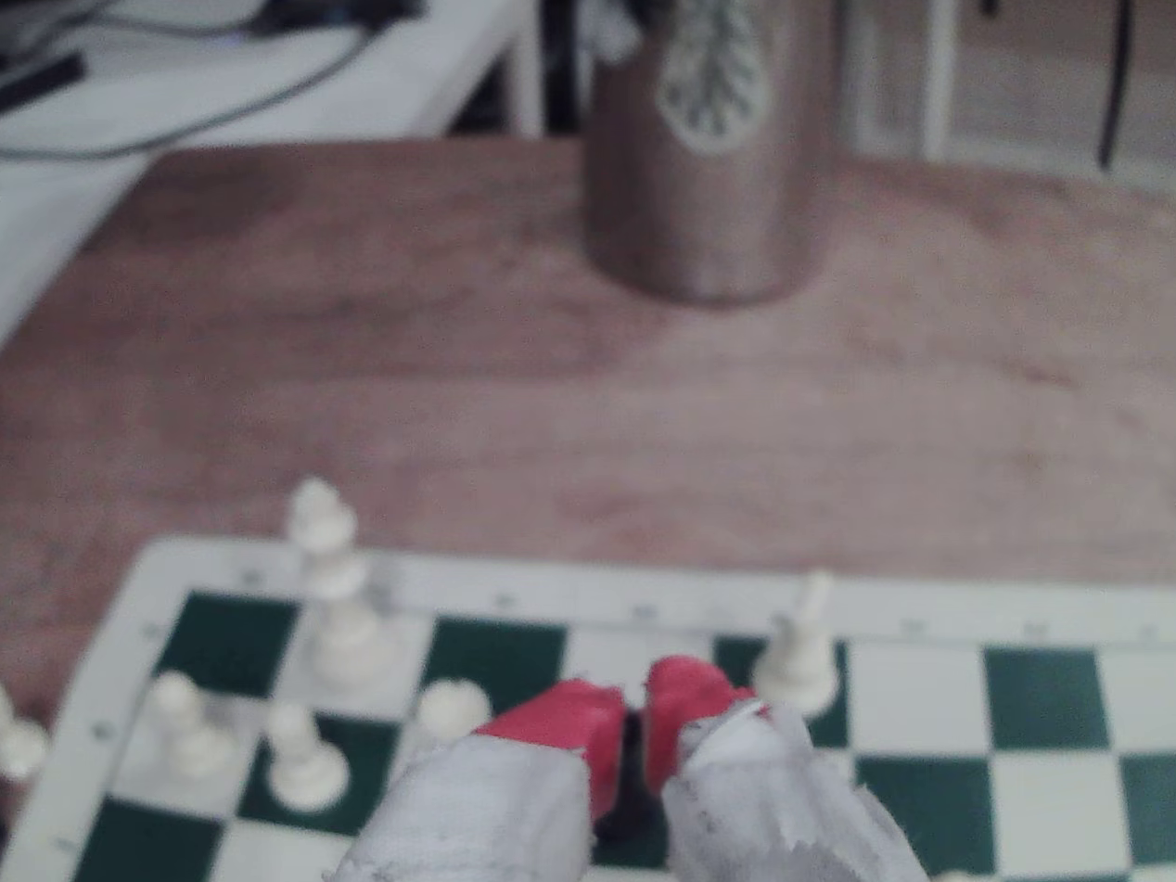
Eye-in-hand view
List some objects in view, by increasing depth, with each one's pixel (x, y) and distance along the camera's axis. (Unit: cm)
- white chess piece: [446, 709]; 24.9 cm
- white chess piece: [308, 773]; 26.3 cm
- white chess piece: [319, 522]; 26.5 cm
- white chess piece: [197, 747]; 26.9 cm
- white chess piece: [798, 670]; 27.3 cm

